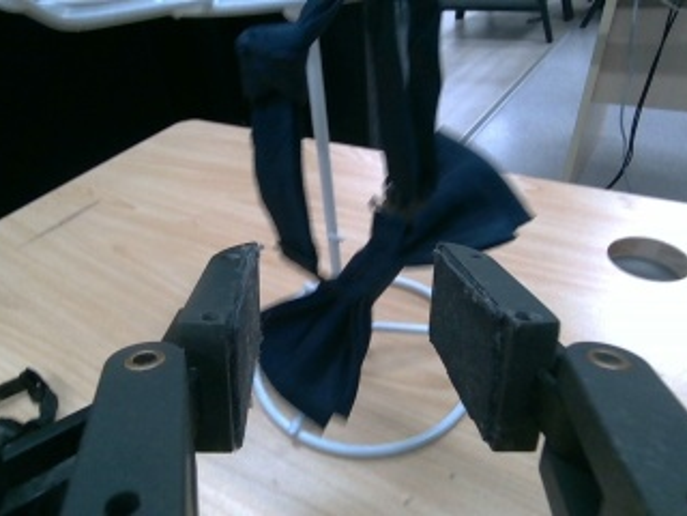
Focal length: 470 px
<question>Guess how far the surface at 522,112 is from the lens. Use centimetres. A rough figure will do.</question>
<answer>About 202 centimetres from the camera.</answer>
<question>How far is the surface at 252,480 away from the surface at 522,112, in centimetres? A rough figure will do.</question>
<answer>Straight line: 209 centimetres.</answer>
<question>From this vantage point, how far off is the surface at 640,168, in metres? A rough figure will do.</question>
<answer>Maybe 1.64 metres.</answer>
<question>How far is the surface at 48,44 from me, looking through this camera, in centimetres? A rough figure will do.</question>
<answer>About 90 centimetres from the camera.</answer>
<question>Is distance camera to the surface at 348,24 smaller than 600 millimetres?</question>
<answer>no</answer>
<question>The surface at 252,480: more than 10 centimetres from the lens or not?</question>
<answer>yes</answer>
